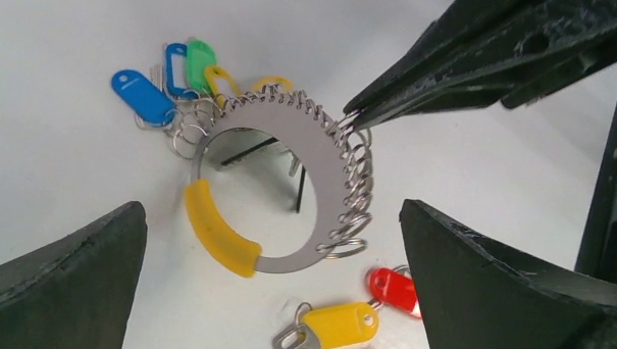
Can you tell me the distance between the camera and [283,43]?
35.1 cm

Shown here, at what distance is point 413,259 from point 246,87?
0.213 meters

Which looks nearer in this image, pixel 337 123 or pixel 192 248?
pixel 337 123

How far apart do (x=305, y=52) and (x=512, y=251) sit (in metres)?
0.282

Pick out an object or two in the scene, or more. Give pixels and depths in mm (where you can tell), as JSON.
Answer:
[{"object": "keyring", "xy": [293, 131]}, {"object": "yellow sleeve", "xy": [220, 230], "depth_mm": 234}]

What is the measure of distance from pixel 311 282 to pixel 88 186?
0.466ft

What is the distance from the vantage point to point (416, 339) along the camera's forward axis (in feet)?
0.917

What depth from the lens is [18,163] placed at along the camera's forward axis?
233mm

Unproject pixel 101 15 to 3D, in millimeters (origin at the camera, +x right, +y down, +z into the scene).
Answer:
(-146, -112, 297)

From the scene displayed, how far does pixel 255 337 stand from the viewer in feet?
0.794

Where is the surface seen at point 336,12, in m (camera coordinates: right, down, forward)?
(0.024, -0.146, 0.394)

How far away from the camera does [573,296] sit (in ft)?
0.243

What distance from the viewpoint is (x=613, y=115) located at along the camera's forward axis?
48.9cm

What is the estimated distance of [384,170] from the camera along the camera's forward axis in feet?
1.088

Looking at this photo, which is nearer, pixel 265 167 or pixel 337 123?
pixel 337 123

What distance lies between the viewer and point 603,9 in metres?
0.154

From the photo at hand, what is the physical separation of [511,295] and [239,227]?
20.1 centimetres

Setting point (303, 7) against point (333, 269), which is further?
point (303, 7)
